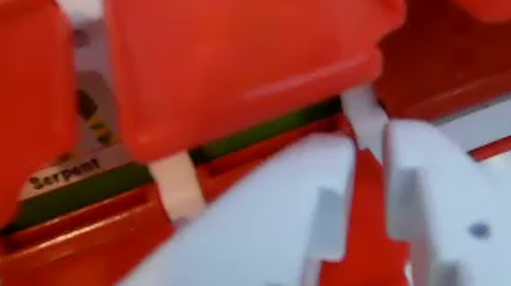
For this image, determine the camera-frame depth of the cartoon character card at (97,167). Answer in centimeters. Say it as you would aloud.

ten centimetres

